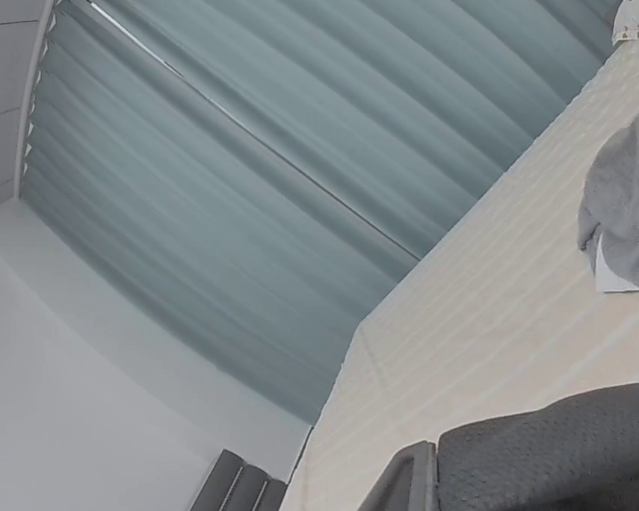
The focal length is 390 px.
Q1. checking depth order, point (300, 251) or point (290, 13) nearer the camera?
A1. Point (290, 13)

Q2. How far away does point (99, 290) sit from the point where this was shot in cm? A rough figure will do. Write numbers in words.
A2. Two hundred seventy-one centimetres

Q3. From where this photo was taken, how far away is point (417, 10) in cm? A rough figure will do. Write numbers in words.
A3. One hundred thirty centimetres

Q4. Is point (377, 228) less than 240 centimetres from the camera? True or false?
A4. True

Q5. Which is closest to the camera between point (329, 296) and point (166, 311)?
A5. Point (329, 296)

